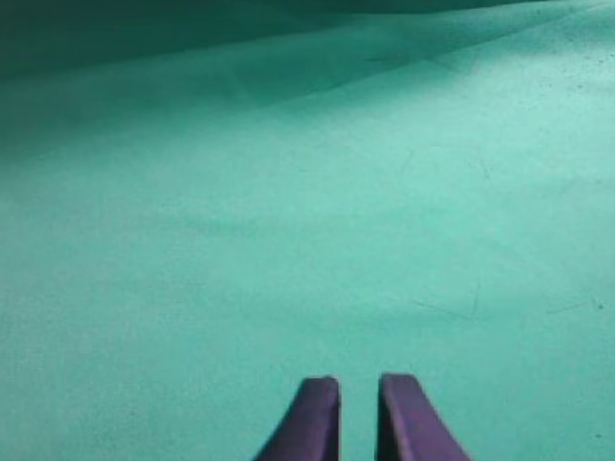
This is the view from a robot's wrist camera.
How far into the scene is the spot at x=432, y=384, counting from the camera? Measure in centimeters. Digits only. 31.0
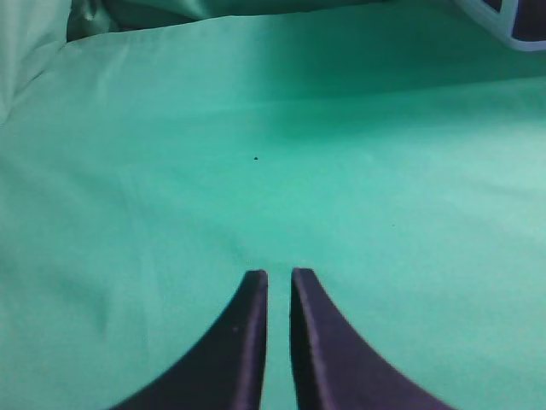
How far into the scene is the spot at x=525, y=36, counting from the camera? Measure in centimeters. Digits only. 49.6
